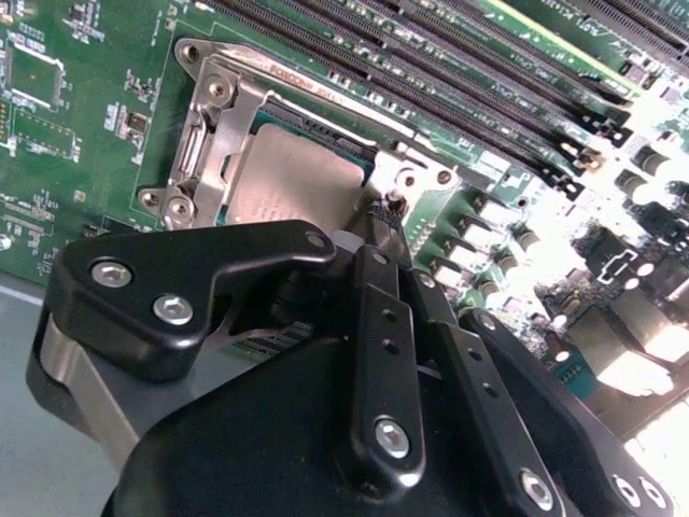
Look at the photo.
the cpu cover @ <209, 128> observed depth (m): 0.141
pixel <586, 427> observed depth (m): 0.091
pixel <239, 166> observed depth (m): 0.146
pixel <553, 467> observed depth (m): 0.086
pixel <488, 408> observed depth (m): 0.077
pixel <61, 21> observed depth (m): 0.130
camera-nearest of pixel <599, 139> and pixel <306, 302>: pixel <306, 302>
